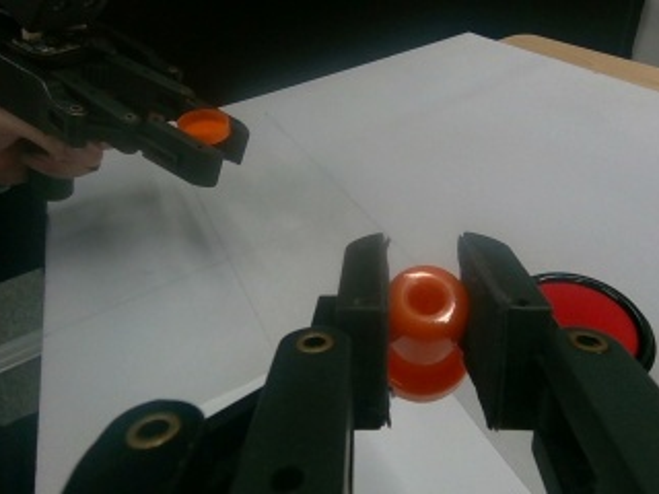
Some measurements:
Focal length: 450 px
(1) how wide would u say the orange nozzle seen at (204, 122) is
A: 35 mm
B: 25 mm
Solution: B
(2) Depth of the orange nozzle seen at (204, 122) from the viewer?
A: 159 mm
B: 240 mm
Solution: B
